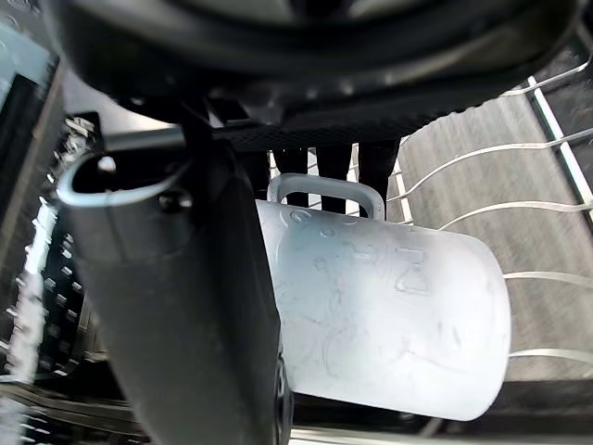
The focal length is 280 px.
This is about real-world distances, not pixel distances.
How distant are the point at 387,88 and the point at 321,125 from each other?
17mm

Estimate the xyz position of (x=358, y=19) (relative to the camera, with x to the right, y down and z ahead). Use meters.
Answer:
(0.008, -0.031, 0.042)

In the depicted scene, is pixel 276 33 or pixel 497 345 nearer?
pixel 276 33

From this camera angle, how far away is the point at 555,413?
13.6cm

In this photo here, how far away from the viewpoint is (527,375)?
16.5cm

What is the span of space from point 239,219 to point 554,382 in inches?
7.88

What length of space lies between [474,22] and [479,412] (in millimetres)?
105

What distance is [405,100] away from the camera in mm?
54

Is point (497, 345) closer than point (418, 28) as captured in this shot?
No

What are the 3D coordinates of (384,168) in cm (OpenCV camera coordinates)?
(3.6, -2.6, 12.5)

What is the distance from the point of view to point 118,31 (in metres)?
0.04

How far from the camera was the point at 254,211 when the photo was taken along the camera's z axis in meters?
0.06

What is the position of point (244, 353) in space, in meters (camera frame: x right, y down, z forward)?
(-0.011, 0.025, 0.055)

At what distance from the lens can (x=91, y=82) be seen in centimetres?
4.6

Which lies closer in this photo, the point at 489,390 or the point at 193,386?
the point at 193,386

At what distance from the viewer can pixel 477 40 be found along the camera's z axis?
1.69 inches

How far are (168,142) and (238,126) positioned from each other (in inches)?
0.87

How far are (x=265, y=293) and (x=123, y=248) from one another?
0.104 feet

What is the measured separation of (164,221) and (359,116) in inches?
1.72

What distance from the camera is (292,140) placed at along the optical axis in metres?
0.08

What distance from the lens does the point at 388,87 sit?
5.0cm
